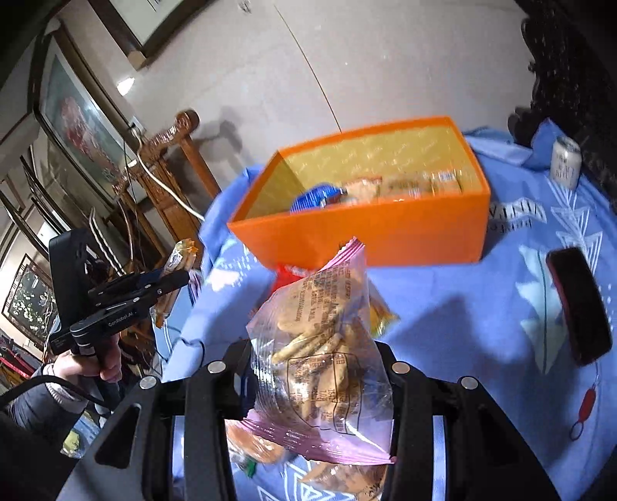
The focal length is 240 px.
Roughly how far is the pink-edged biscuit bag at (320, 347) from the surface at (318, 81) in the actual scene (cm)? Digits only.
52.9
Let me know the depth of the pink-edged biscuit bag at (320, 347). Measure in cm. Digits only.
8.0
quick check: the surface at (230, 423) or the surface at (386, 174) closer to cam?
surface at (230, 423)
